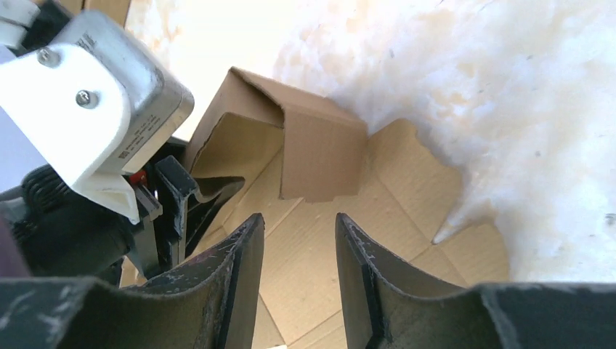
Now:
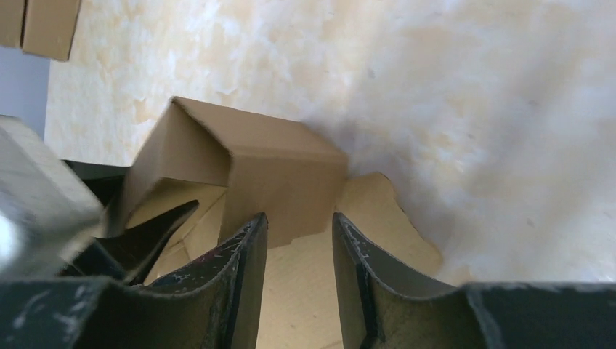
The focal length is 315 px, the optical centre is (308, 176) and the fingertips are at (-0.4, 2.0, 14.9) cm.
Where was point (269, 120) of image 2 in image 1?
[306, 94]
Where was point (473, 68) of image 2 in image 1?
[478, 37]
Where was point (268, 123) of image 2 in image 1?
[305, 95]
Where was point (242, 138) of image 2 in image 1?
[288, 99]
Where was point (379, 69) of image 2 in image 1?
[398, 49]
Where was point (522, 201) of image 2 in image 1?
[530, 137]
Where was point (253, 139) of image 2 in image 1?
[297, 101]
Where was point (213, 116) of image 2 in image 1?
[265, 83]
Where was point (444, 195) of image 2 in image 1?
[463, 144]
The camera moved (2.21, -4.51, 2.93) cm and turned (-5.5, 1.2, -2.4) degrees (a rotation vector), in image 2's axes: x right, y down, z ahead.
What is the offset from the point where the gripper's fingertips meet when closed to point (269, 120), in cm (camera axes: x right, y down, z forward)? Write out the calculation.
Match in image 1: (306, 94)
Lens distortion: small
With the camera's turn undone = (306, 94) rotated by (5.5, -1.2, 2.4) degrees = (303, 61)
Parallax in y = 61 - 120 = -59 px
Pixels from centre = 61 - 176 = -115 px
Depth = (focal length * move down - pixels from centre * move ahead) / parallax = (315 * (-4.51) - (-115) * 2.93) / (-59) = (-1420.65 - (-336.95)) / (-59) = -1083.7 / (-59) = 18.4 cm
Right of the camera = (x - centre x) * depth / focal length = (269 - 308) * 18.4 / 315 = -2.3 cm
Down from the camera = (y - centre y) * depth / focal length = (120 - 176) * 18.4 / 315 = -3.3 cm
From the fingertips = (right, down, depth) - fingertips = (-2.3, -3.3, 18.4) - (-0.4, 2.0, 14.9) = (-1.9, -5.3, 3.5) cm
If I closed now, would that point be between the fingertips? no
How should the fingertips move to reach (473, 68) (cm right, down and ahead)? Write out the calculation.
Match in image 1: (478, 37)
Lens distortion: small
With the camera's turn undone = (478, 37) rotated by (5.5, -1.2, 2.4) degrees = (484, 9)
Parallax in y = 9 - 68 = -59 px
Pixels from centre = 9 - 176 = -167 px
Depth = (focal length * move down - pixels from centre * move ahead) / parallax = (315 * (-4.51) - (-167) * 2.93) / (-59) = (-1420.65 - (-489.31)) / (-59) = -931.34 / (-59) = 15.8 cm
Right of the camera = (x - centre x) * depth / focal length = (473 - 308) * 15.8 / 315 = 8.3 cm
Down from the camera = (y - centre y) * depth / focal length = (68 - 176) * 15.8 / 315 = -5.4 cm
From the fingertips = (right, down, depth) - fingertips = (8.3, -5.4, 15.8) - (-0.4, 2.0, 14.9) = (8.7, -7.4, 0.9) cm
If I closed now, would that point be between the fingertips? no
